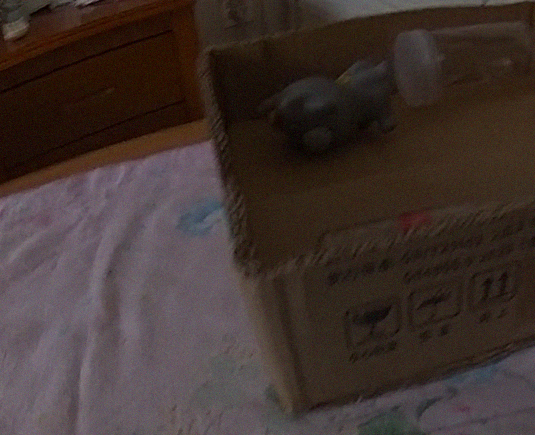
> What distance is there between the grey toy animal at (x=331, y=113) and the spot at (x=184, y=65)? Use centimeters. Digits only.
86.2
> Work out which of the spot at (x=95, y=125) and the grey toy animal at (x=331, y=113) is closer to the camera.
grey toy animal at (x=331, y=113)
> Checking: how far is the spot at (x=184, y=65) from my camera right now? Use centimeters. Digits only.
115.1
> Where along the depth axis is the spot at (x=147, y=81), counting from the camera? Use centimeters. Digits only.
113.6
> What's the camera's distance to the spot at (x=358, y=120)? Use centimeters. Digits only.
36.5
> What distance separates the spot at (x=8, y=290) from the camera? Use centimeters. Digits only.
34.1
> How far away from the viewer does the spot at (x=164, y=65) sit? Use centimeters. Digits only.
113.3
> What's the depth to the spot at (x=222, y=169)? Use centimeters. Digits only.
25.2
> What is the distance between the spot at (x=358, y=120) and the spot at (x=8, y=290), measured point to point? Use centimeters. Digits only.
22.9
